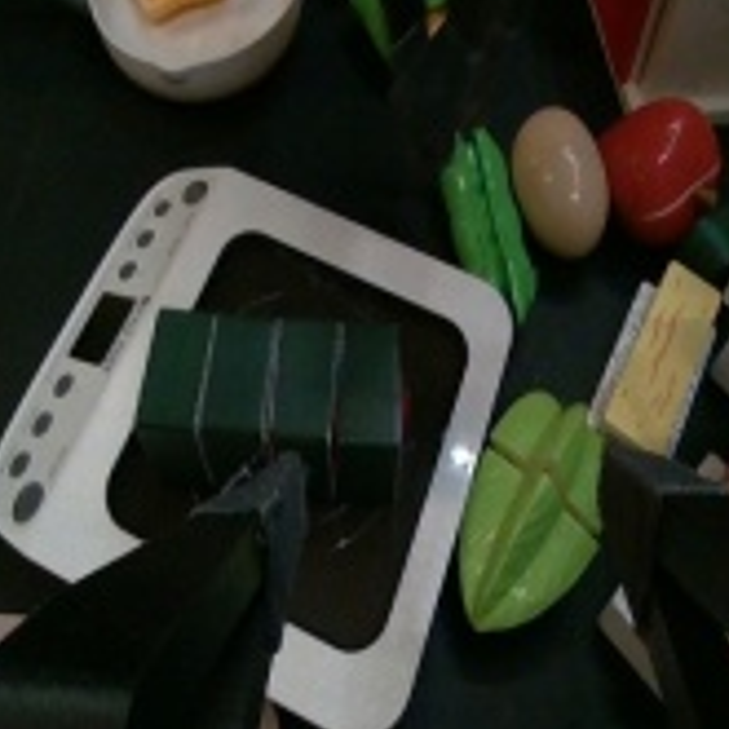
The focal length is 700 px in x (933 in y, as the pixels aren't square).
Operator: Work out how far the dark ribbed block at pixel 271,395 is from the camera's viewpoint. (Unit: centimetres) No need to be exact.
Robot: 23 centimetres.
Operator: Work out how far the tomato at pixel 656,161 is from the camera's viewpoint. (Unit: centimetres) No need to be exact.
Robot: 31 centimetres.
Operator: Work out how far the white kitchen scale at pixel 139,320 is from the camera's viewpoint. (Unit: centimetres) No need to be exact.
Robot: 29 centimetres.
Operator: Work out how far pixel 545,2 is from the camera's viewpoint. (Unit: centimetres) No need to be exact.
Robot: 42 centimetres.
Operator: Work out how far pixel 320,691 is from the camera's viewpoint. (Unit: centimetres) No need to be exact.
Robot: 23 centimetres.
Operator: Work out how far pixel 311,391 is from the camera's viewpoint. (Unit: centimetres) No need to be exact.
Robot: 23 centimetres.
